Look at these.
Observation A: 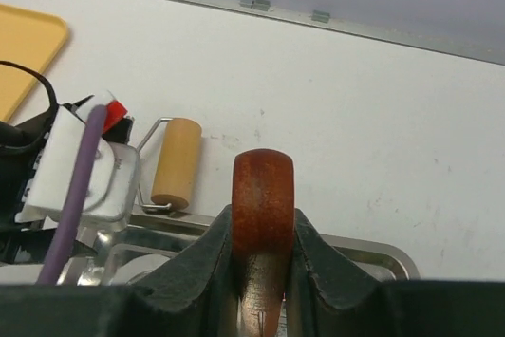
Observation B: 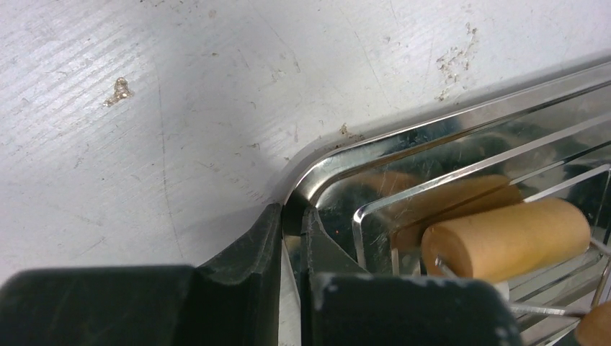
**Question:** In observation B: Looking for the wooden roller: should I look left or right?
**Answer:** Right

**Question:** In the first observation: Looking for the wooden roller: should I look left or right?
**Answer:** Left

